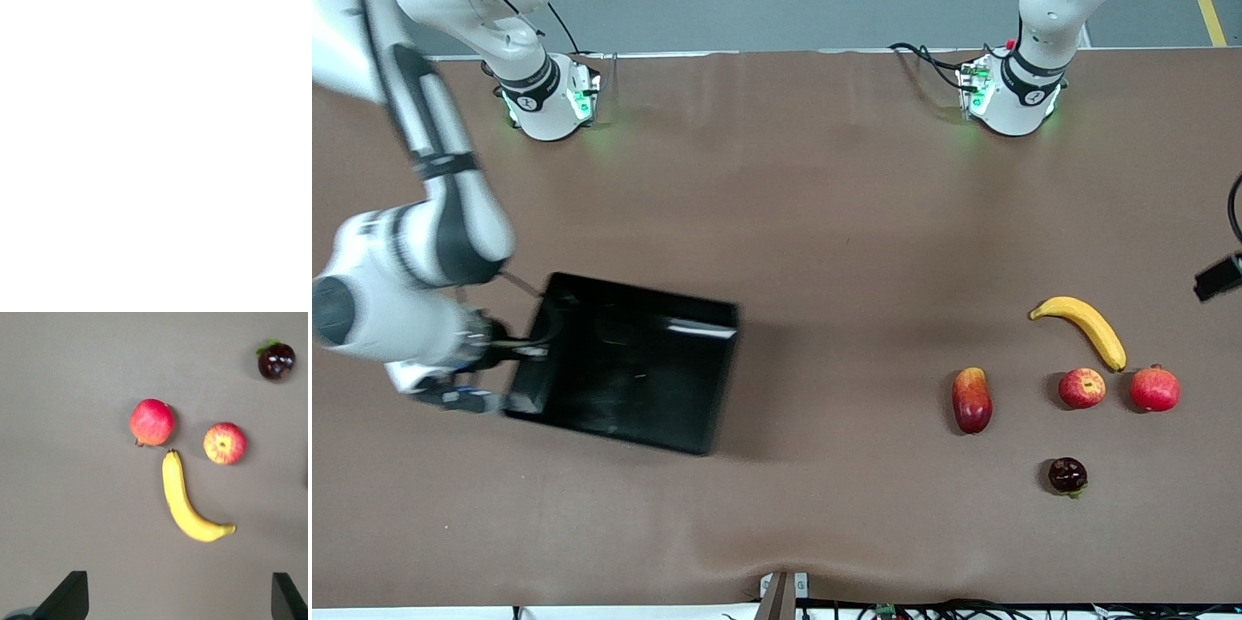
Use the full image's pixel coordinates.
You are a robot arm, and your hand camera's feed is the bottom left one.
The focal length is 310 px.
### Figure out whether the plain red round fruit near (152, 423) lies left or right of the hand.
Left.

### Is my end effector aligned on the streaked red apple near (225, 443) inside 40 millimetres?
No.

### Are my finger tips less than 300 millimetres off from the small dark fruit near (276, 360)?
No.

### Please estimate the fingertips' distance from the yellow banana near (185, 504). Don't use digits.
Four hundred eight millimetres.

### In the end effector frame, what up/down move lines me up with the plain red round fruit near (152, 423)? Don't use digits.
Up one hundred nine millimetres.

